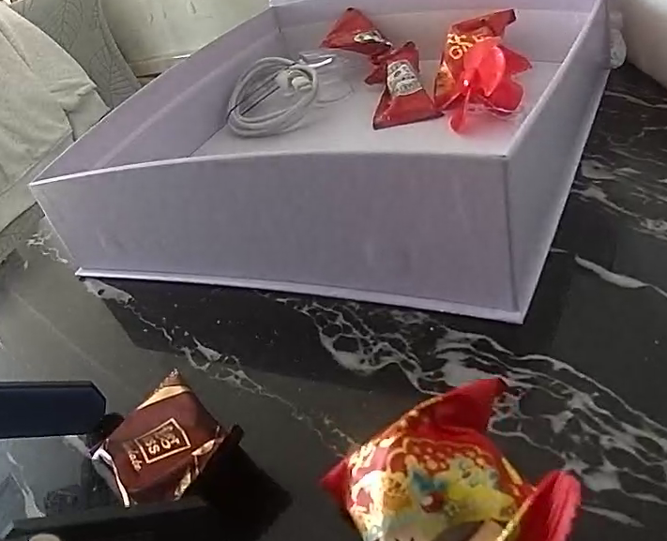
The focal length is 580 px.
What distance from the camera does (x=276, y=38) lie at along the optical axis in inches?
15.38

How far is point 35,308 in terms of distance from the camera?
10.98 inches

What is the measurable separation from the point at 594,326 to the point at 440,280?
50 mm

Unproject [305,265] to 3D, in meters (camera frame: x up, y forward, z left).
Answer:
(0.002, 0.203, 0.010)

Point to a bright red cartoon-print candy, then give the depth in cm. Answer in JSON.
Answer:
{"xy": [452, 535], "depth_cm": 9.4}

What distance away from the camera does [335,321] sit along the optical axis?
19.6cm

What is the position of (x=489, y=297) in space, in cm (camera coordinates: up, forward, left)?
(-0.8, 17.3, -4.7)

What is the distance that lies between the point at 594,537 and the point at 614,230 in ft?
0.398

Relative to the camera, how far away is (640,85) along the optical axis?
28.8cm

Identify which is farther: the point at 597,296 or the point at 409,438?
the point at 597,296

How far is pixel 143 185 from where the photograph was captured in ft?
0.693

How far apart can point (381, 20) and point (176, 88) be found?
133 mm

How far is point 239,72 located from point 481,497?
1.092ft

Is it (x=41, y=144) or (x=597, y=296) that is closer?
(x=597, y=296)

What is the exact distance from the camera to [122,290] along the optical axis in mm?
257

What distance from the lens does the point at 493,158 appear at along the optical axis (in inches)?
5.54

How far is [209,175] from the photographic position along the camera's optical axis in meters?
0.192

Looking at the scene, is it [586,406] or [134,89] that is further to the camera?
[134,89]
